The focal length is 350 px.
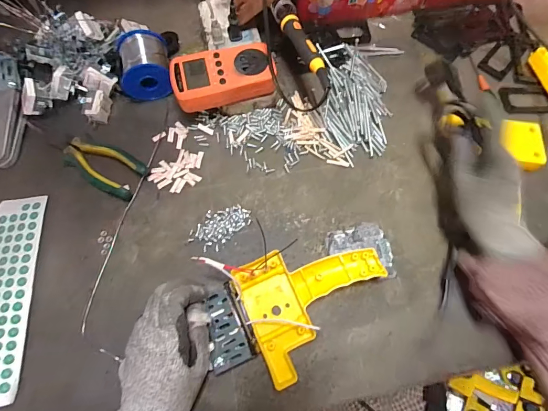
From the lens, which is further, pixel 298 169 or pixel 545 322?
pixel 298 169

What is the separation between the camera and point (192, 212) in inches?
17.00

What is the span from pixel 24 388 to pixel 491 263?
495 mm

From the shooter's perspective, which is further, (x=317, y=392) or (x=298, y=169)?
(x=298, y=169)

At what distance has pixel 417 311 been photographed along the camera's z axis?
39.4 cm

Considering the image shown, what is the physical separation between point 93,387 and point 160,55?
40.2 centimetres

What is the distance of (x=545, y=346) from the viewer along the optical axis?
321 mm

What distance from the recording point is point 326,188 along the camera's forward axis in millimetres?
441

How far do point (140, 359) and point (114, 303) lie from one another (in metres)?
0.104

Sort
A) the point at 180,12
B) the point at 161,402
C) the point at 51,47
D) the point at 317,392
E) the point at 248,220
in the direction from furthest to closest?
the point at 180,12 → the point at 51,47 → the point at 248,220 → the point at 317,392 → the point at 161,402

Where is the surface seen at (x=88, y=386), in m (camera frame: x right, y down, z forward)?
(-0.192, 0.186, 0.373)

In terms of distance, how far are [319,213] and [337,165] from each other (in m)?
0.070

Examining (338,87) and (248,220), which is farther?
(338,87)

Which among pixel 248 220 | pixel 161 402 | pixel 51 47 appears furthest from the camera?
pixel 51 47

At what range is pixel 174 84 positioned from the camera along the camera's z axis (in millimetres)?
412

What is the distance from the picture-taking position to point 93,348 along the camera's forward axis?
1.262 ft

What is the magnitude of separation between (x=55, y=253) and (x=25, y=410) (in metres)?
0.159

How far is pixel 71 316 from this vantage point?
0.393 meters

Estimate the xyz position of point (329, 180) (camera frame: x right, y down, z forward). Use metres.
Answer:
(0.072, -0.034, 0.445)

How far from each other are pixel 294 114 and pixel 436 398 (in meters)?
0.473

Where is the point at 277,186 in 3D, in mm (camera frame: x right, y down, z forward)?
(4, -25, 443)

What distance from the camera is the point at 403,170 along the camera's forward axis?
45.0 centimetres

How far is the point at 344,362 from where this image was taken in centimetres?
37.8
